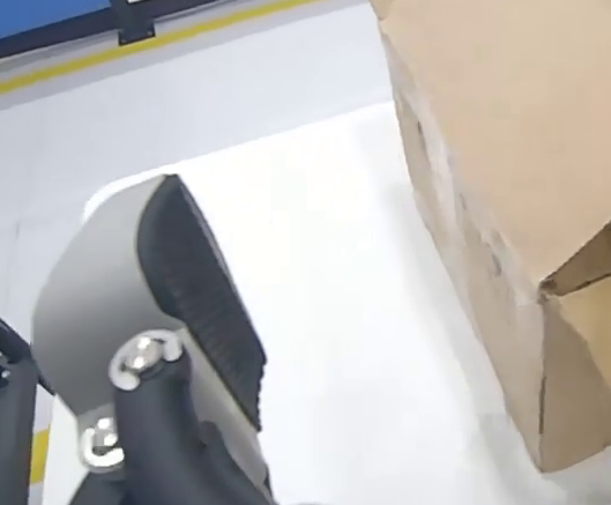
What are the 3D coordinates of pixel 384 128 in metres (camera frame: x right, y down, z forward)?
(0.073, -0.119, 0.527)

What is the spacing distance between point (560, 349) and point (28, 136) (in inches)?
81.13

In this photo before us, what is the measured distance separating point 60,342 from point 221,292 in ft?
0.10

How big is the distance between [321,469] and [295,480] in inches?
0.61

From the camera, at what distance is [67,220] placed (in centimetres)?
163.9

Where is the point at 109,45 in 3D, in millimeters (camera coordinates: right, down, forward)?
(-755, -805, 2321)

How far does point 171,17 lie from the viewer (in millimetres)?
2351

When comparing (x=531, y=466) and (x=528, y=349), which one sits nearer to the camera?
(x=528, y=349)

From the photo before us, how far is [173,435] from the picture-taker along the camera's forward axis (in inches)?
3.15

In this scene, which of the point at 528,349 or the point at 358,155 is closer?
the point at 528,349

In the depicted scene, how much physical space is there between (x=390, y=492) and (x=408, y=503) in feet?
0.04

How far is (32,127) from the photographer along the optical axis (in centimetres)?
201.2

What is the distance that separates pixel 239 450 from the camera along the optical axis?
0.310 ft

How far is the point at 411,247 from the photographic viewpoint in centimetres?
41.9

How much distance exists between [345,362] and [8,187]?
169.3 centimetres

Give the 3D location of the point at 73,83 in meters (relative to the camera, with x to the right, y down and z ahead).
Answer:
(-0.810, -0.601, 2.160)

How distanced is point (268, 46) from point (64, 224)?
0.90 metres

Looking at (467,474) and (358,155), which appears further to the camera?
(358,155)

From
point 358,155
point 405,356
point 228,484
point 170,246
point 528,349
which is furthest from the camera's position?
point 358,155

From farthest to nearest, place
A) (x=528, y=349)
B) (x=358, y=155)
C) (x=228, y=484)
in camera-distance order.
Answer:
(x=358, y=155) → (x=528, y=349) → (x=228, y=484)

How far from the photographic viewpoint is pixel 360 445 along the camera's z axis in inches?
13.19

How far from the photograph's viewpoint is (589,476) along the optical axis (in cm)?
27.7

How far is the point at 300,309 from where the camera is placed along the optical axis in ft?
1.36
